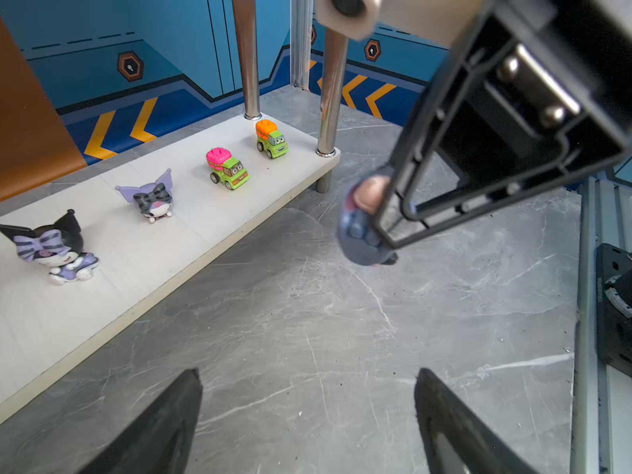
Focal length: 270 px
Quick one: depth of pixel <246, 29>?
37.2 cm.
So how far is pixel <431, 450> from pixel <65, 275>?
29.1 cm.
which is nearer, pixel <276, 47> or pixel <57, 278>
Pixel <57, 278>.
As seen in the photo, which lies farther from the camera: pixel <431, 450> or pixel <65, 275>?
Pixel <65, 275>.
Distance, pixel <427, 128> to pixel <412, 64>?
64.2 cm.
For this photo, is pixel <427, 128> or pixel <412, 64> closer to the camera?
Pixel <427, 128>.
